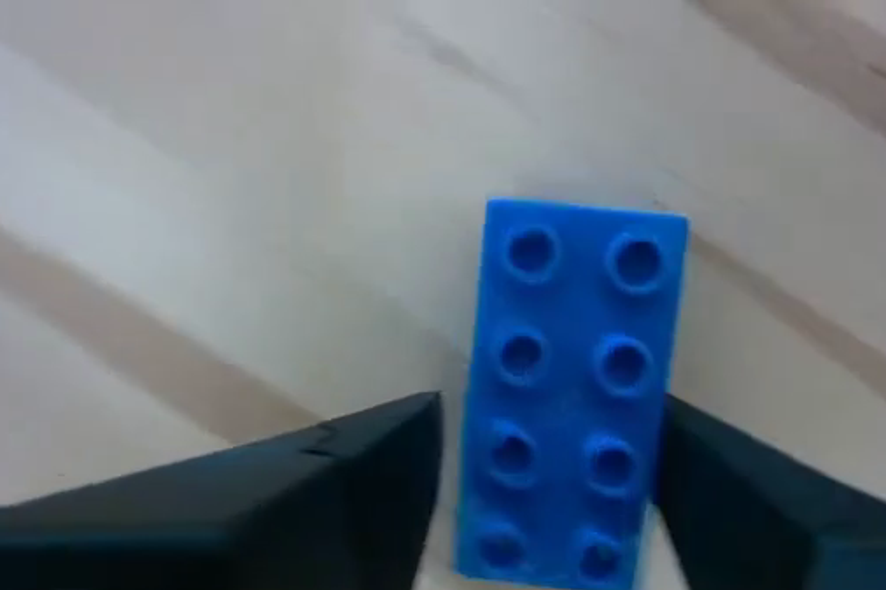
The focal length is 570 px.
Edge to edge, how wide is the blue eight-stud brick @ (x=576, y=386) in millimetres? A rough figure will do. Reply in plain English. The real width of the blue eight-stud brick @ (x=576, y=386) is roughly 30 millimetres.
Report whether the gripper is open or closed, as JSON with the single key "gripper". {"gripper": "open"}
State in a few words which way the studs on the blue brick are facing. Up, toward the camera
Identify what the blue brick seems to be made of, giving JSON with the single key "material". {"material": "plastic"}
